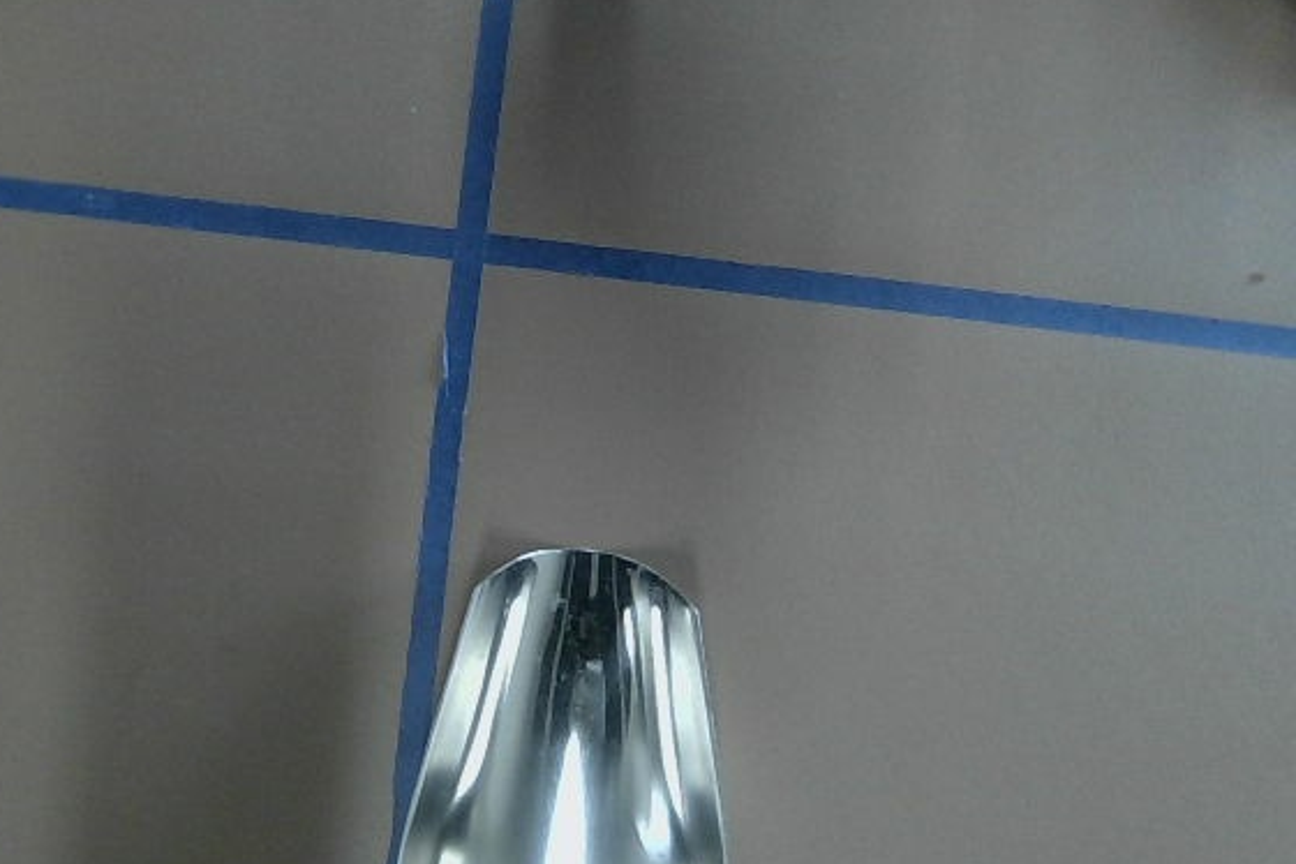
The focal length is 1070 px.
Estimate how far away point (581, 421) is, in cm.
35.0
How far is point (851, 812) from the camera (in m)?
0.35
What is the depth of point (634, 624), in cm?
33.6
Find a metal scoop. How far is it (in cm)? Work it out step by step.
Position in the image: (564, 853)
Opposite edges: (414, 794), (717, 794)
Size in the image = 717 - 414 = 303 px
True size ~ 9.3 cm
Distance = focal length * true size / size in the image = 1070 * 9.3 / 303 = 32.8 cm
